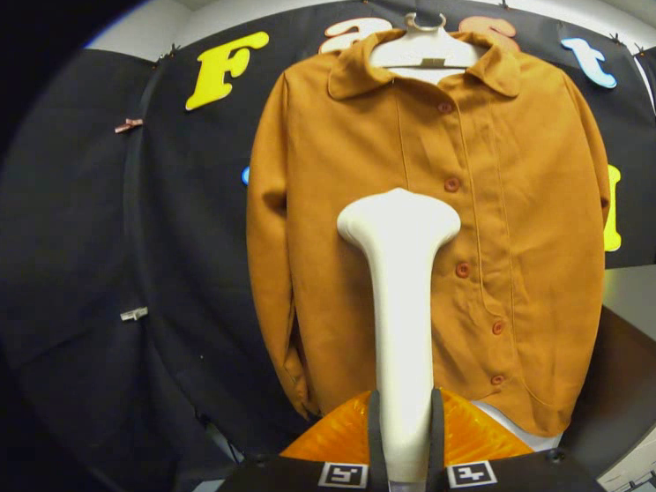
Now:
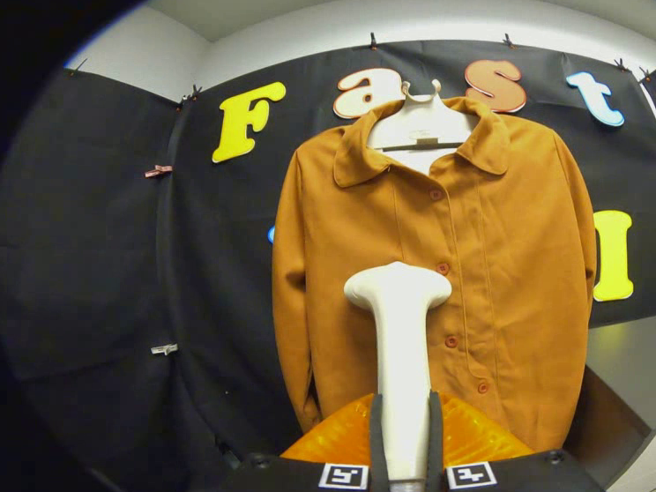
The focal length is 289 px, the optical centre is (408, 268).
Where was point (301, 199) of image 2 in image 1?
[286, 114]
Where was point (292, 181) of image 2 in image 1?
[276, 100]
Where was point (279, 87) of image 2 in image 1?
[262, 36]
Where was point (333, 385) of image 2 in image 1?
[322, 330]
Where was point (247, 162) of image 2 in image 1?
[222, 107]
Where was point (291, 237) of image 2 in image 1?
[271, 154]
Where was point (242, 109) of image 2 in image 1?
[220, 58]
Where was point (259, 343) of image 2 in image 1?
[232, 298]
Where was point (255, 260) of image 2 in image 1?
[227, 205]
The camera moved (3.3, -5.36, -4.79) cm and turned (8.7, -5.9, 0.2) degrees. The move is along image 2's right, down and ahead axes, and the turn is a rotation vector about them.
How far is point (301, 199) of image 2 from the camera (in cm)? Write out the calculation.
In image 1: (286, 114)
Lens distortion: too large to triangulate
Depth by eye ≈ 36.0 cm
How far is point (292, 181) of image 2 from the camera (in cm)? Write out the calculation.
In image 1: (276, 100)
Lens distortion: too large to triangulate
Depth by eye ≈ 36.7 cm
